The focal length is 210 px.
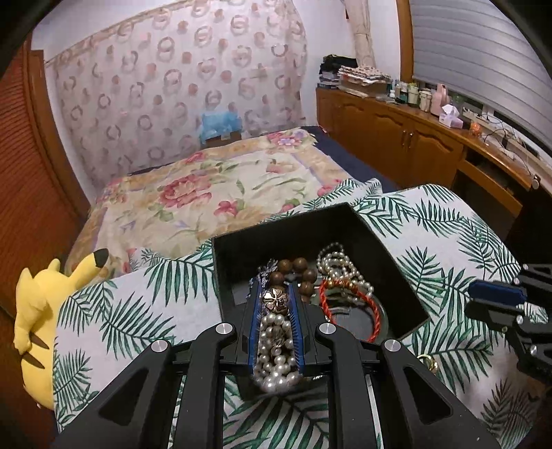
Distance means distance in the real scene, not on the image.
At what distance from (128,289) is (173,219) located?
1.976 ft

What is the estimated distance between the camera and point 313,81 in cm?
167.2

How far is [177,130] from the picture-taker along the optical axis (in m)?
1.564

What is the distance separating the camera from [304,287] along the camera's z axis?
169 millimetres

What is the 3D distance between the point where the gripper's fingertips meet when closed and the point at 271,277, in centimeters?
5.0

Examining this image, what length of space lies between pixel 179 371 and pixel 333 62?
214.5cm

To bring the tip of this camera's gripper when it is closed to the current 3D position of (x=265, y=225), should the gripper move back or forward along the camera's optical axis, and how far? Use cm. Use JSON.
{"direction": "forward", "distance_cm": 4.7}

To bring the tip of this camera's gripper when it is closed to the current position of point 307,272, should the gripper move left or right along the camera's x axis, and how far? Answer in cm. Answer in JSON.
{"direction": "right", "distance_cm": 2.8}

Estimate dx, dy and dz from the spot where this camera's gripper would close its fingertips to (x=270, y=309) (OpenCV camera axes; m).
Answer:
(-0.003, 0.023, 0.027)

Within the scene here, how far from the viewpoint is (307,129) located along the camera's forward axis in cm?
126.0

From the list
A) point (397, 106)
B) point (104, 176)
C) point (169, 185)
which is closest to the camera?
point (169, 185)

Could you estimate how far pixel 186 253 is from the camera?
59.2 cm

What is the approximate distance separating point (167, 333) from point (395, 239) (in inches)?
10.61

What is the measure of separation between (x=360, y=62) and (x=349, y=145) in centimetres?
83.9

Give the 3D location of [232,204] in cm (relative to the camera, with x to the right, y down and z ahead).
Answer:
(-16.3, -11.3, 77.7)

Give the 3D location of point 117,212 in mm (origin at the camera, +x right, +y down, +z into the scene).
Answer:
(-768, -111, 816)

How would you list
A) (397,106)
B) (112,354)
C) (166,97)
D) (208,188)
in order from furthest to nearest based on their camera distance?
(166,97) > (397,106) > (208,188) > (112,354)

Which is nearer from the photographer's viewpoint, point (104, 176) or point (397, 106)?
point (397, 106)

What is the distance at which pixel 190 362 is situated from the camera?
0.196 ft

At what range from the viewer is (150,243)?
0.656 metres

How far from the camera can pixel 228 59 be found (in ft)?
4.293

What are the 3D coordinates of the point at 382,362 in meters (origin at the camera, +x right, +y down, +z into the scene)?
(0.039, 0.047, 0.061)

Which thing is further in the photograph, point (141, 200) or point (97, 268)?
point (141, 200)

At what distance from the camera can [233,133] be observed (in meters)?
1.626

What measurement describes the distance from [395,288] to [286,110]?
6.609 feet

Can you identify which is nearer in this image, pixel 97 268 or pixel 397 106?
pixel 97 268

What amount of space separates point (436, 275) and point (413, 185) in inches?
49.75
